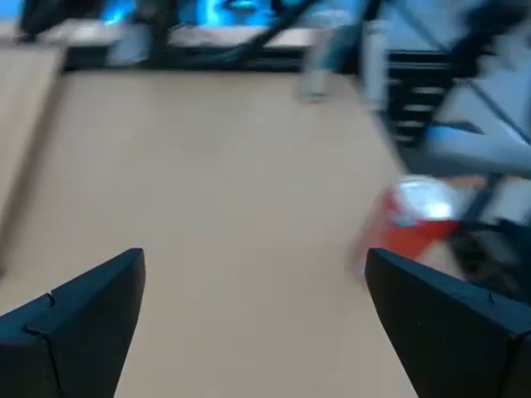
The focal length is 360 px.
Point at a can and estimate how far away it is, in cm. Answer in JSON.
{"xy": [415, 217], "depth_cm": 32.7}
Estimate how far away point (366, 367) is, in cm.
36.9
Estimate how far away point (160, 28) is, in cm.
60.0
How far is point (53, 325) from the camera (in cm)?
6.1
